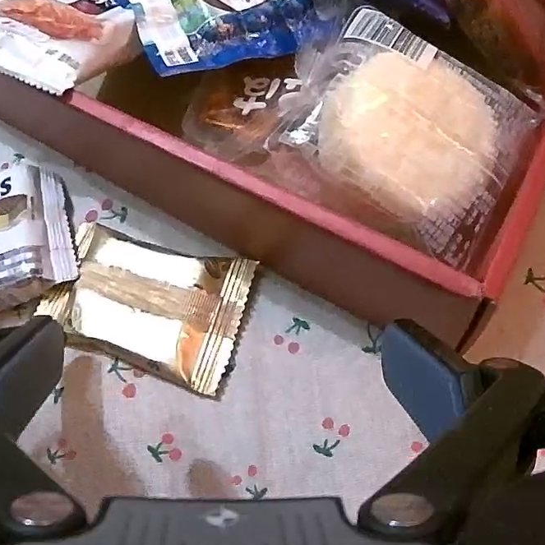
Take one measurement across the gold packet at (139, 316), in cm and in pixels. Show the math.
Real size ~ 4.4 cm
Edges: (127, 360), (159, 247)
Size in pixels = sqrt((159 - 127)**2 + (360 - 247)**2) = 117 px
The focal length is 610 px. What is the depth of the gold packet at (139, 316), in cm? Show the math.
Depth = focal length * real size / size in pixels = 610 * 4.4 / 117 = 22.9 cm
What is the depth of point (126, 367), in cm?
21.9
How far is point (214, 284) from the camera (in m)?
0.221
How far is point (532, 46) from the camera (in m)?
0.205
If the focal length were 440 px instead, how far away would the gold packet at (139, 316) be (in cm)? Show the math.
Depth = focal length * real size / size in pixels = 440 * 4.4 / 117 = 16.5 cm
